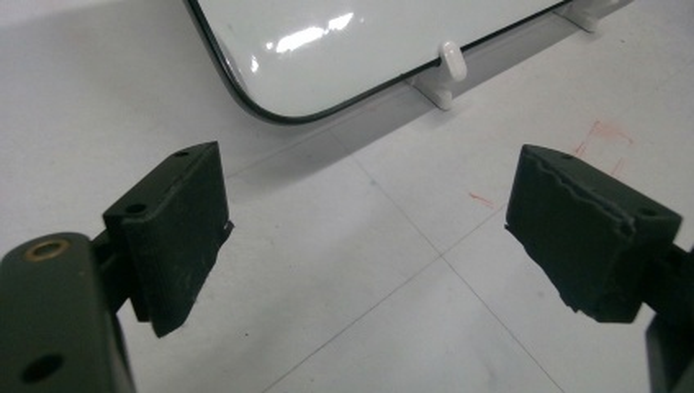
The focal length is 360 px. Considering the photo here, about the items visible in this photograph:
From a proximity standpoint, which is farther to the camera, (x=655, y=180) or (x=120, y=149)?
(x=655, y=180)

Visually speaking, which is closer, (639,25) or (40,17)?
(40,17)

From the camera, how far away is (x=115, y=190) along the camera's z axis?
0.557 ft

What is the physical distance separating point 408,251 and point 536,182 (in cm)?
8.9

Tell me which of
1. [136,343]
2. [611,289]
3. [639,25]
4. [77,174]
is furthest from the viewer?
[639,25]

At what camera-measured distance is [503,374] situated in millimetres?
143

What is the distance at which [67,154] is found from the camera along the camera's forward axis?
0.18m

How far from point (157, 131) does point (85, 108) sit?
44 millimetres

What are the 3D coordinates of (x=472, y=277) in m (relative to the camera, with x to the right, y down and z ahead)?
(0.059, 0.038, 0.165)

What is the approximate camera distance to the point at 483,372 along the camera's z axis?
14.2 centimetres

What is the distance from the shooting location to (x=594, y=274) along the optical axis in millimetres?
71

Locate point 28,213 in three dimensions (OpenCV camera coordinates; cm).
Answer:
(-14.3, 0.8, 15.8)

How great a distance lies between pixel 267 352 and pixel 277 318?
0.044 feet

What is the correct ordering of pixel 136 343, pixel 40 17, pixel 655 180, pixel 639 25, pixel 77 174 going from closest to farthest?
pixel 136 343 < pixel 77 174 < pixel 655 180 < pixel 40 17 < pixel 639 25

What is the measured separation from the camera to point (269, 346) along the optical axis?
140 millimetres

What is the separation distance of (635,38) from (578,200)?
318 millimetres

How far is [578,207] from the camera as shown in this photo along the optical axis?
2.92 inches

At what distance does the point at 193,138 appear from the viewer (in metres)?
0.19

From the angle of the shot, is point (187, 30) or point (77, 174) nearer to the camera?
point (77, 174)

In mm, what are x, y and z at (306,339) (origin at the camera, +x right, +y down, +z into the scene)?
(-15, 58, 142)

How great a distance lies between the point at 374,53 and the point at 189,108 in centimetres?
10.9

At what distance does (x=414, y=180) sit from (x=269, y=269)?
3.50 inches

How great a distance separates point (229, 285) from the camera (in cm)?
15.1
